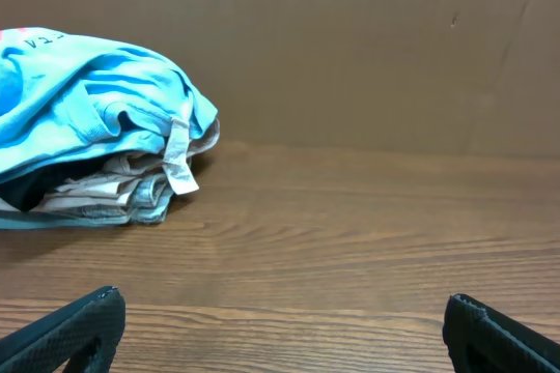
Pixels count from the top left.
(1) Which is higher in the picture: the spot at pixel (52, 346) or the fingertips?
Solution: the fingertips
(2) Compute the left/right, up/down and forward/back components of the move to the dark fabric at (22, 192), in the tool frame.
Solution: 0.23 m to the left, then 0.06 m down, then 0.19 m forward
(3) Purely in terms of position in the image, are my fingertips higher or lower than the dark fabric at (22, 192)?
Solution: lower
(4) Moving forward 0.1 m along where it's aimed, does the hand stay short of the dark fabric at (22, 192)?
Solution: yes
